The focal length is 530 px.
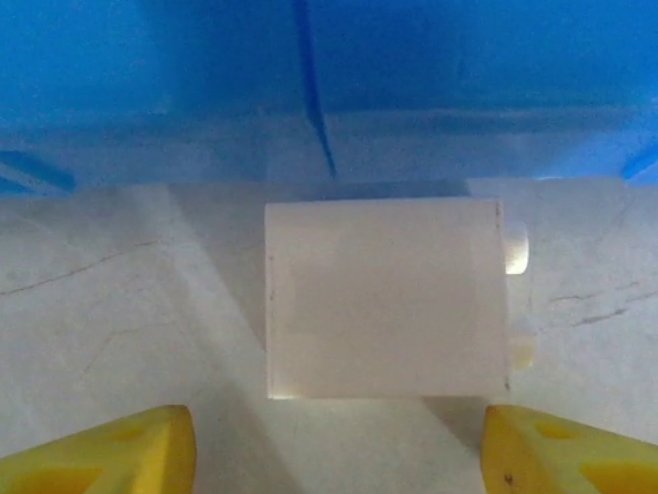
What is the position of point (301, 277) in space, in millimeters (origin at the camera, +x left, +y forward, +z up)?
(4, 85, -5)

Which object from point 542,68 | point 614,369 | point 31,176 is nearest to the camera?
point 542,68

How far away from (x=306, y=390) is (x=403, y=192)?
0.04 m

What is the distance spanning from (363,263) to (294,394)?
23 millimetres

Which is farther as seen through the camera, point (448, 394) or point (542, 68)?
point (448, 394)

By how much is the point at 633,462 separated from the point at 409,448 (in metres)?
0.04

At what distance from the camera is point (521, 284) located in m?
0.10

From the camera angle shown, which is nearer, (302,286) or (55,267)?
(302,286)

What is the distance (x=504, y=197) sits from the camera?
9.9 cm

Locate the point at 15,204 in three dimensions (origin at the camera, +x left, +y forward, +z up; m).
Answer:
(0.064, 0.107, 0.009)

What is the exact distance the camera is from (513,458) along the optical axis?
3.09 inches

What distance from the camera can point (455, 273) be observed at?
0.08 meters

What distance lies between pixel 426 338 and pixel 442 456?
1.05 inches

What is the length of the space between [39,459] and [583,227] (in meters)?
0.10

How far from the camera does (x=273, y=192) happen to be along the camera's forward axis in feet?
0.34

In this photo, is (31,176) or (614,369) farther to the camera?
(614,369)

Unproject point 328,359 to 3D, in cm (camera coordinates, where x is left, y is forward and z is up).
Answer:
(0.0, 8.4, -1.8)

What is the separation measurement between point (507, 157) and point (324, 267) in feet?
0.11

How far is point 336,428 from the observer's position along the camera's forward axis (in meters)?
0.10

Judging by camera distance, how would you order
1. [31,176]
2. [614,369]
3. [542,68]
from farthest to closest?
[614,369], [31,176], [542,68]

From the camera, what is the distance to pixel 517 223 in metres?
0.09

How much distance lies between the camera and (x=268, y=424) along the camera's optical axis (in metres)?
0.10

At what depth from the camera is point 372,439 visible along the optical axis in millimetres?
97
